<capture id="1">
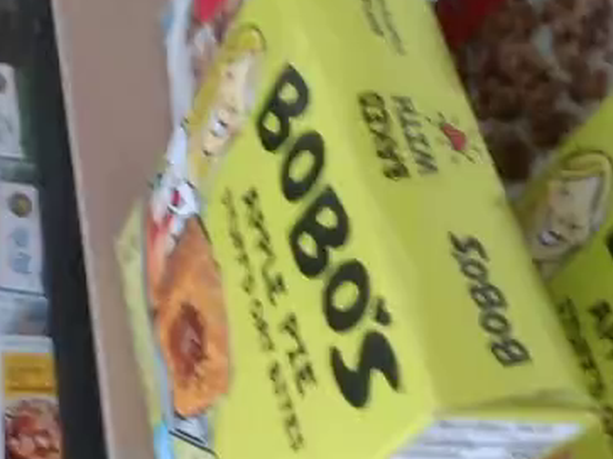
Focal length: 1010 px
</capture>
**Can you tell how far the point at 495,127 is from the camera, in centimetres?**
~43.3 cm.

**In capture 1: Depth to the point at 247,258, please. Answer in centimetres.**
~29.0 cm.

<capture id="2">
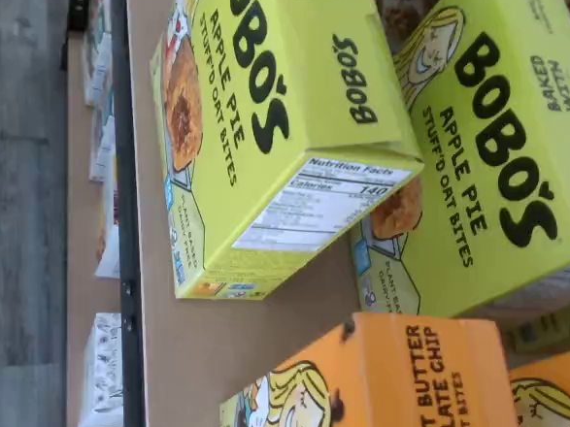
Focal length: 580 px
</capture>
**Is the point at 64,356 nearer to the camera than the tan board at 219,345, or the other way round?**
The tan board at 219,345.

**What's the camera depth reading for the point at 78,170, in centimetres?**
~103.7 cm.

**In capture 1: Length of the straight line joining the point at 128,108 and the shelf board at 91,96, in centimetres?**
~1.7 cm.

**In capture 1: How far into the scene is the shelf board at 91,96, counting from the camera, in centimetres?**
~44.3 cm.

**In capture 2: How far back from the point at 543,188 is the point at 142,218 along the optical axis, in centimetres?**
~8.6 cm.

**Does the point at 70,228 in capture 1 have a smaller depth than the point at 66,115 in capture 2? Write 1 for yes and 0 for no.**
1

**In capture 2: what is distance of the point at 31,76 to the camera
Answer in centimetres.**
~117.0 cm.

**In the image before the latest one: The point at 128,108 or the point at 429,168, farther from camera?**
The point at 128,108.

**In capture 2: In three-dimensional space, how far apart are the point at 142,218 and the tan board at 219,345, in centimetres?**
~8.0 cm.

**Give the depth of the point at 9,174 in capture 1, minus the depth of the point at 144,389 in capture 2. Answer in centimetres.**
71.4 cm.

